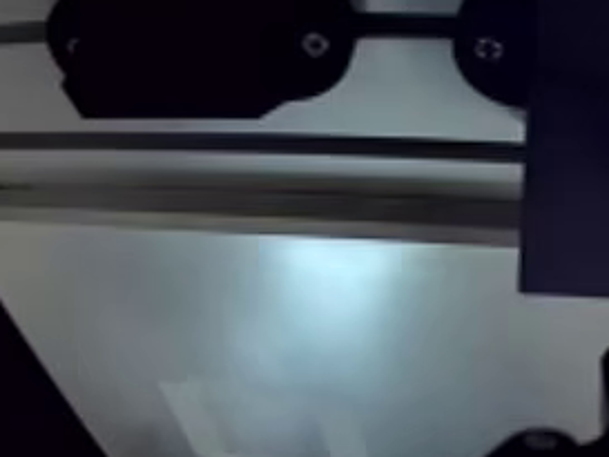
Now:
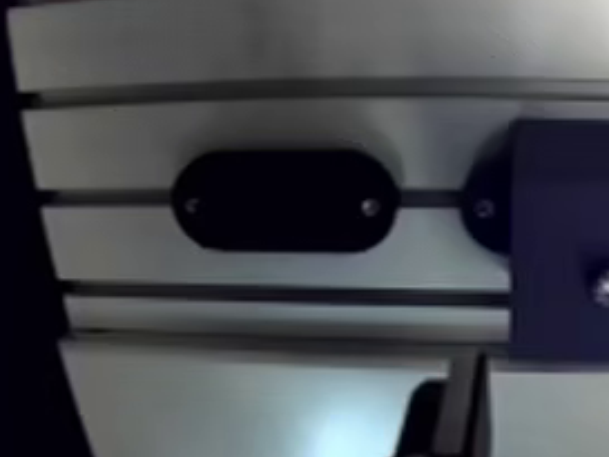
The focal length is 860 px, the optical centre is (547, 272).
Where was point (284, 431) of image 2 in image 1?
[229, 298]
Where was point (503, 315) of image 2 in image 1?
[513, 173]
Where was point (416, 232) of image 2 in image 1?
[386, 70]
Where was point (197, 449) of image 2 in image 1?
[129, 314]
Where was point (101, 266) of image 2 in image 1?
out of view
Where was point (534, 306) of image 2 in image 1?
[552, 233]
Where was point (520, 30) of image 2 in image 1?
out of view
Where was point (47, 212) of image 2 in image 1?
out of view
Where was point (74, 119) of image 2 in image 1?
out of view
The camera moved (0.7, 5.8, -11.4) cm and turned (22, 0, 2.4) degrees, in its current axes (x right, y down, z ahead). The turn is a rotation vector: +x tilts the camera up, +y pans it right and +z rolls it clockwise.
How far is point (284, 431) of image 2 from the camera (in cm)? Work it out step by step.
Same point in image 1: (229, 298)
Lens distortion: too large to triangulate
Depth by eye: about 41.7 cm
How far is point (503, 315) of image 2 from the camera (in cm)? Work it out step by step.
Same point in image 1: (513, 173)
Lens distortion: small
Corrected for the turn = (513, 173) rotated by (-22, 0, -2.4) degrees = (515, 511)
Parallax in y = 511 - 315 = 196 px
Pixels from centre = 511 - 272 = 239 px
Depth = (focal length * move down - pixels from centre * move ahead) / parallax = (860 * 5.8 - 239 * (-11.4)) / 196 = (4988 - (-2724.6)) / 196 = 7712.6 / 196 = 39.4 cm
